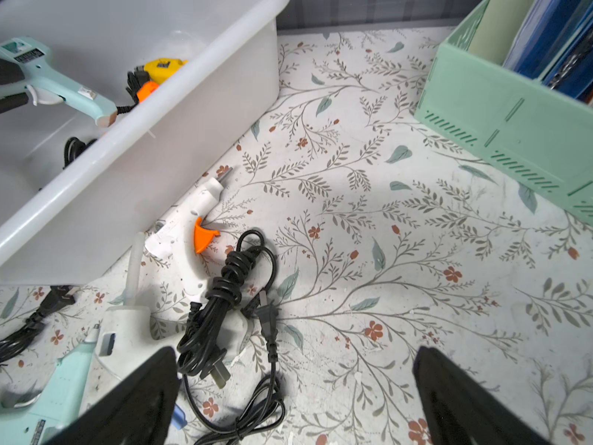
What planar move lines the claw up with the mint hot melt glue gun @ x=26, y=424, no forward motion?
A. left by 25.2 cm, then down by 17.1 cm
B. right by 25.2 cm, then up by 17.1 cm
C. left by 25.2 cm, then up by 17.1 cm
D. right by 25.2 cm, then down by 17.1 cm
Answer: A
Checking: how far is the mint hot melt glue gun @ x=26, y=424 from my camera right now?
A. 99.9 cm
B. 10.9 cm
C. 22.8 cm
D. 47.7 cm
Answer: C
